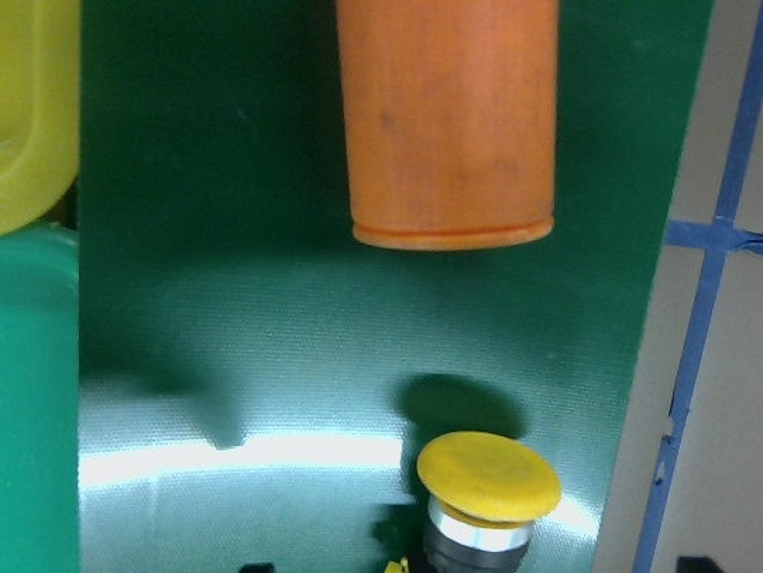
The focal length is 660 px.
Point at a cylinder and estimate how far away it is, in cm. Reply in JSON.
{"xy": [446, 78], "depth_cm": 12.5}
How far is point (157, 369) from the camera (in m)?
0.164
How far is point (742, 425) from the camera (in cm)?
30.2
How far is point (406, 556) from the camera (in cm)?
19.0
